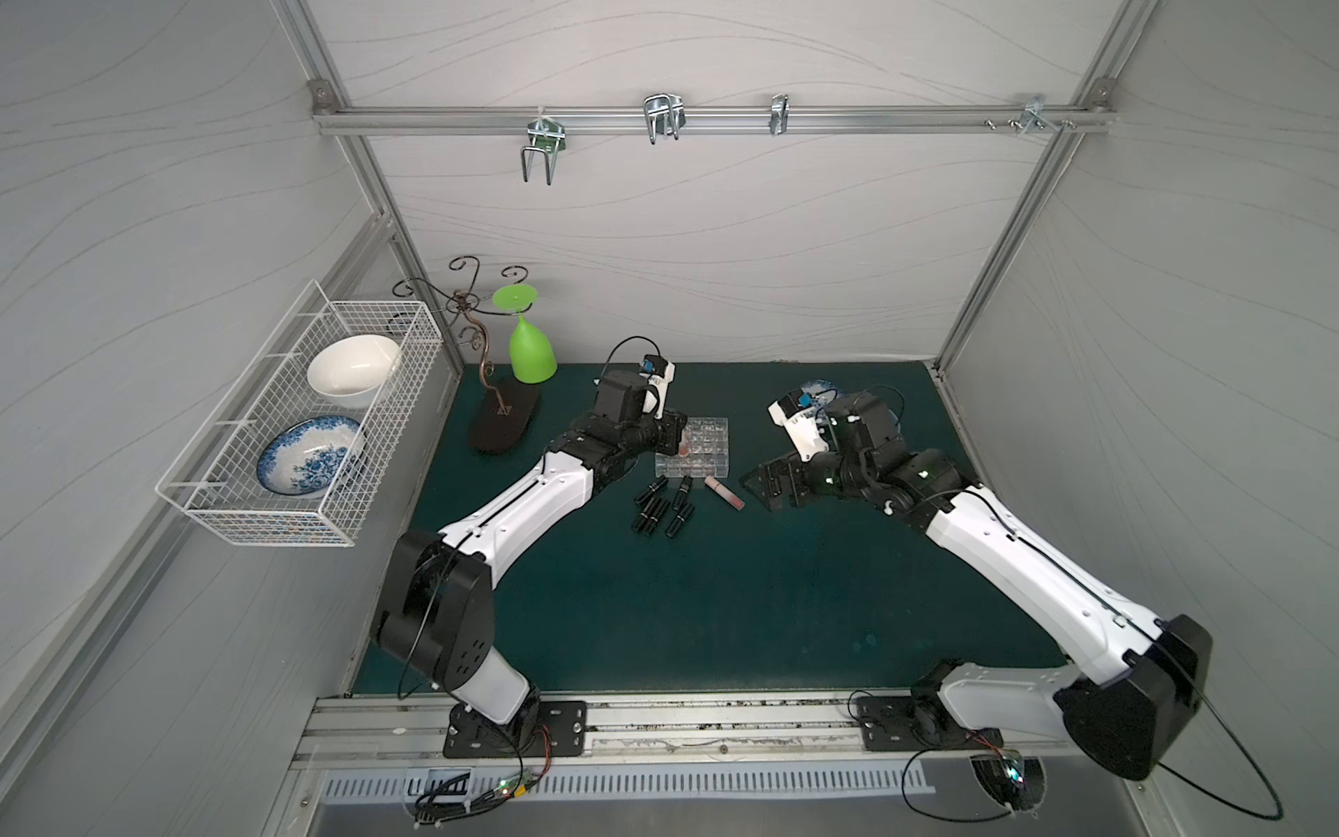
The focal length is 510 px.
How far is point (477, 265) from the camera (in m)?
0.947
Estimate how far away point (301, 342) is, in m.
0.712
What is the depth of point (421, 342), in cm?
76.0
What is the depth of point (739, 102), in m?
0.835
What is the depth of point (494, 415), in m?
1.115
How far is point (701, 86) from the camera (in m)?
0.820
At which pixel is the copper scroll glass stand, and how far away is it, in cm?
(502, 421), 111.4 cm
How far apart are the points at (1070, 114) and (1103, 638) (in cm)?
81.8
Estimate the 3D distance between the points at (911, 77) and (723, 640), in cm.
95.3
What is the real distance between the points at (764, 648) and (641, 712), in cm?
21.4
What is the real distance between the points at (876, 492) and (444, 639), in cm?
44.2
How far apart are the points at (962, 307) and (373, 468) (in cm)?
118.7
